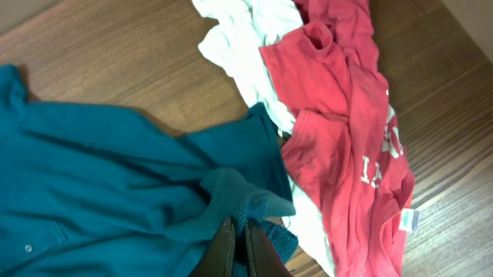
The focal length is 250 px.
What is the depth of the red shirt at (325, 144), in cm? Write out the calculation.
Real size: about 17.3 cm
Edges: (283, 156), (396, 126)
Size in the image = sqrt((396 - 283)^2 + (156 - 126)^2) = 117 px
Distance = focal length * real size / size in the image = 250 * 17.3 / 117 = 37.0 cm
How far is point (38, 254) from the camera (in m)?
0.383
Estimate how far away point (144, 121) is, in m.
0.422
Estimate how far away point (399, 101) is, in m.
0.417
